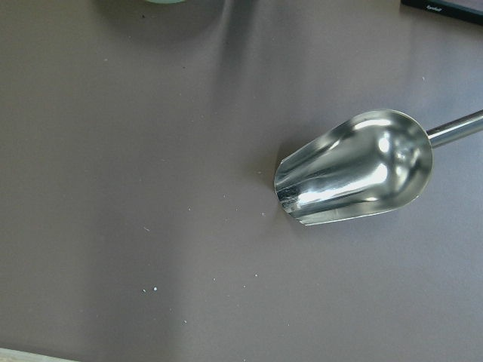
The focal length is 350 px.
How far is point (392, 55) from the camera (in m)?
0.37
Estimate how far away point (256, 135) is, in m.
0.36
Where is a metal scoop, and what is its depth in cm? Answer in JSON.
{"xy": [367, 167], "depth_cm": 34.1}
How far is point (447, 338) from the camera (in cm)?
37.4
